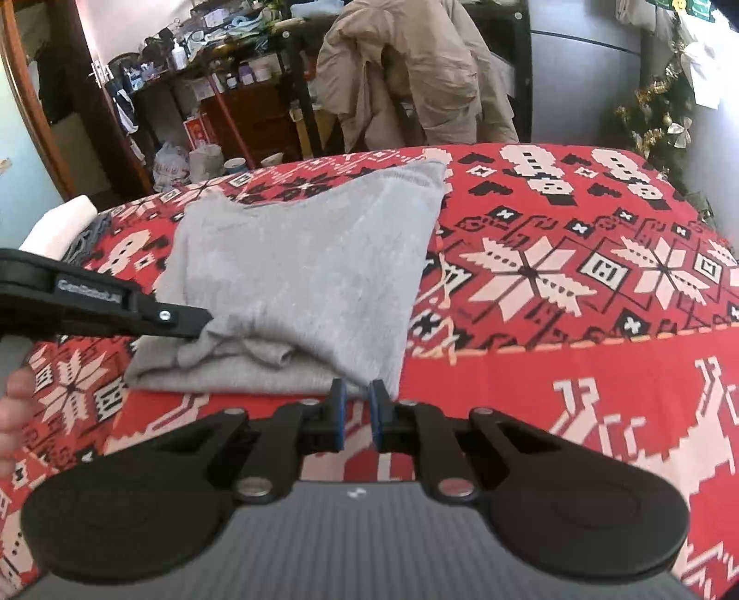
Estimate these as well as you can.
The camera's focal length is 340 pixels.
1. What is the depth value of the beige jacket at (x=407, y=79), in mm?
The estimated depth of the beige jacket at (x=407, y=79) from the camera is 772 mm.
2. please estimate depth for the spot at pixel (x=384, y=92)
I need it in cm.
Looking through the camera, the spot at pixel (x=384, y=92) is about 85.3 cm away.
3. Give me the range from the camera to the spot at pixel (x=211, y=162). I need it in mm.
The distance between the lens and the spot at pixel (x=211, y=162) is 1707 mm.
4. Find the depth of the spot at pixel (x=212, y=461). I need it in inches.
The estimated depth of the spot at pixel (x=212, y=461) from the camera is 2.5 in.
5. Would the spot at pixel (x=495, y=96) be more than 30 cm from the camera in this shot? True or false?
True
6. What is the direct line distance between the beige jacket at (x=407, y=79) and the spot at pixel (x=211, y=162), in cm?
The beige jacket at (x=407, y=79) and the spot at pixel (x=211, y=162) are 135.5 cm apart.
